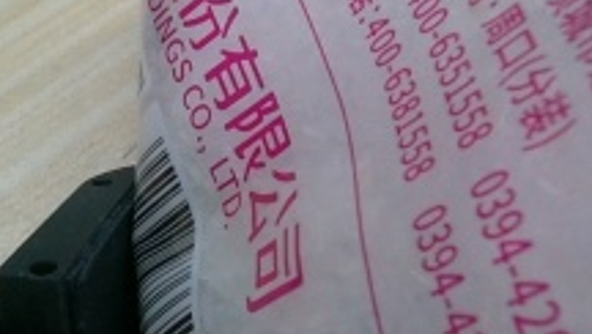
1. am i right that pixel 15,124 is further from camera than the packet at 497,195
yes
